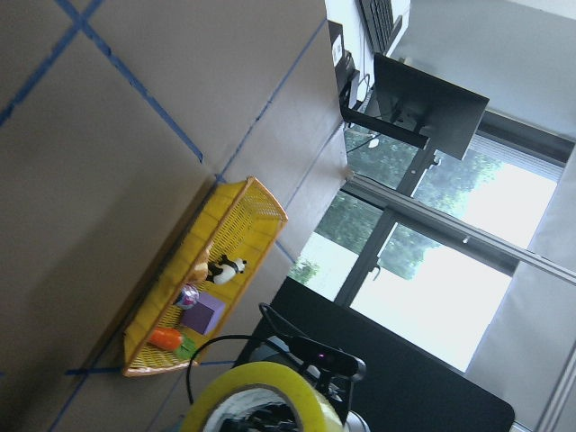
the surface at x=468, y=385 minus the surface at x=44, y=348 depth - 162 cm
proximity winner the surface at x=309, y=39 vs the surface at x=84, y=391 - The surface at x=84, y=391
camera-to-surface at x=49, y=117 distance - 42 cm
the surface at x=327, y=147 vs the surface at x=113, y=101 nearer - The surface at x=113, y=101
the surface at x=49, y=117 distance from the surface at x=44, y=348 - 33 cm
